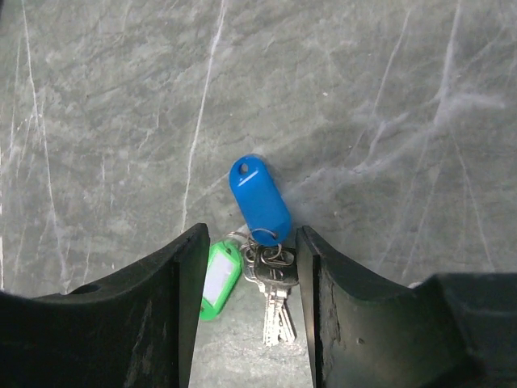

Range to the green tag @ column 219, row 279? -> 17.2 cm
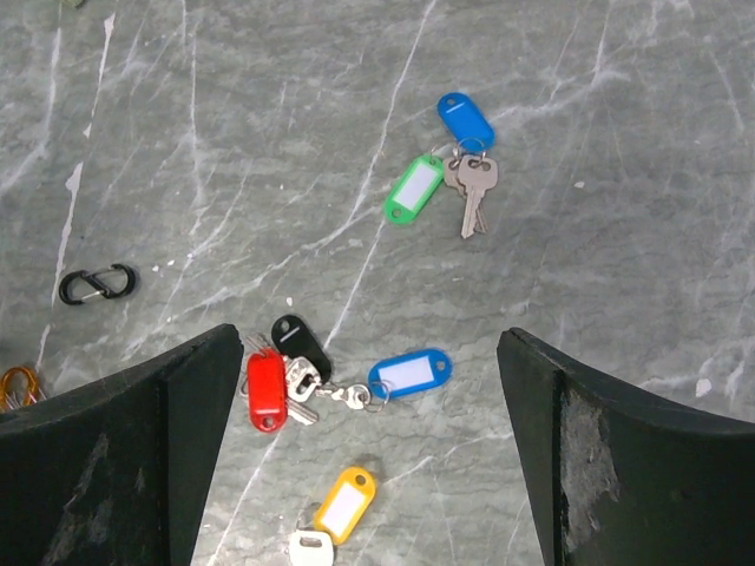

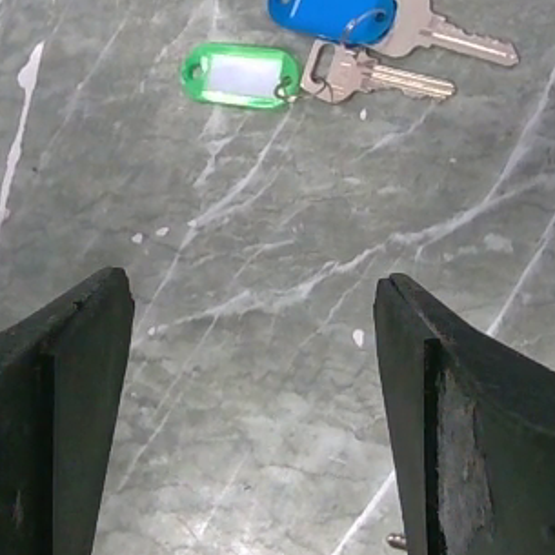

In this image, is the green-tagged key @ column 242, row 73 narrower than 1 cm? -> no
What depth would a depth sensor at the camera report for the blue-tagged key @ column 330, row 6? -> 25.0 cm
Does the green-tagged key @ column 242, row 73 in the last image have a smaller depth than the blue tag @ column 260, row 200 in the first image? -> no
